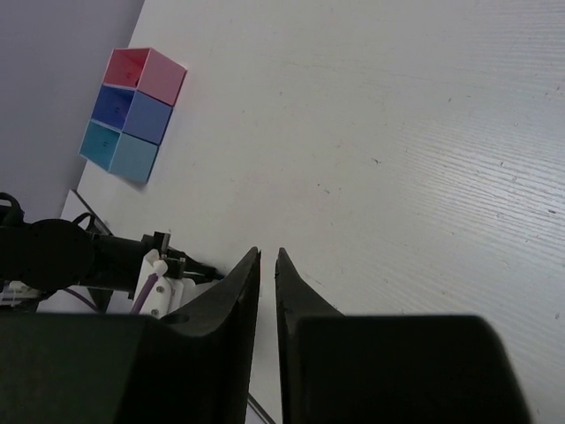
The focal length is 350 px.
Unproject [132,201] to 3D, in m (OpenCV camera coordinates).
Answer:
(-0.290, -0.030, 0.666)

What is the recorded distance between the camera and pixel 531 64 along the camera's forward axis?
27.6 centimetres

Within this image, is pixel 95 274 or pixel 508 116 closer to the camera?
pixel 508 116

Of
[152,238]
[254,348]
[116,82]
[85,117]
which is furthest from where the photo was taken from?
[85,117]

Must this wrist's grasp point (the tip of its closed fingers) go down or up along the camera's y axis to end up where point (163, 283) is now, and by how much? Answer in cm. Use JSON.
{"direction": "down", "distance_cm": 4.2}

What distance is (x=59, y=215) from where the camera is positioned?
898 mm

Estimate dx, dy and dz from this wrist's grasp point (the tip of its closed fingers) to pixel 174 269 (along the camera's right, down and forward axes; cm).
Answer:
(-9.1, 3.1, 16.0)

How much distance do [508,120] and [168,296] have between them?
1.055ft

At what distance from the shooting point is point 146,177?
636 mm

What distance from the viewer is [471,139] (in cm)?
29.5

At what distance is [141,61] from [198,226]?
385 mm

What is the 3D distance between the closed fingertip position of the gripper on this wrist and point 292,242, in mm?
250

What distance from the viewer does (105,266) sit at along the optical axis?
0.344 m

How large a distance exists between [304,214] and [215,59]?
340 mm

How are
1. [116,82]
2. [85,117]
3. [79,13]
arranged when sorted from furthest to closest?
[85,117], [79,13], [116,82]

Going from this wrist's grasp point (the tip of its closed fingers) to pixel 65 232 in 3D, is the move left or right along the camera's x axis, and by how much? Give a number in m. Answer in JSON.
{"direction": "left", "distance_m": 0.174}

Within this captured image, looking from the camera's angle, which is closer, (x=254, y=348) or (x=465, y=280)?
(x=465, y=280)

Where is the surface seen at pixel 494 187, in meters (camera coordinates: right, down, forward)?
(0.171, -0.024, 0.277)

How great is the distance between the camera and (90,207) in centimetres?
79.5

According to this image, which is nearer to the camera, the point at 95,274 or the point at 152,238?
the point at 95,274

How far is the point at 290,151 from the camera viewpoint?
1.399 ft

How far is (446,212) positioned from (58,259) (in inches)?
12.91

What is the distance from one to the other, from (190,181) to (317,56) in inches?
10.61

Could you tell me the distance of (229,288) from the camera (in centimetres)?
10.4

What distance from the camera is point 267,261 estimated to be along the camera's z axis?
1.369 ft

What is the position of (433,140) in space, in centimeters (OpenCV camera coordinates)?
(13.8, -7.0, 31.6)

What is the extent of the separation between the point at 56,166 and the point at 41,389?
0.995 metres
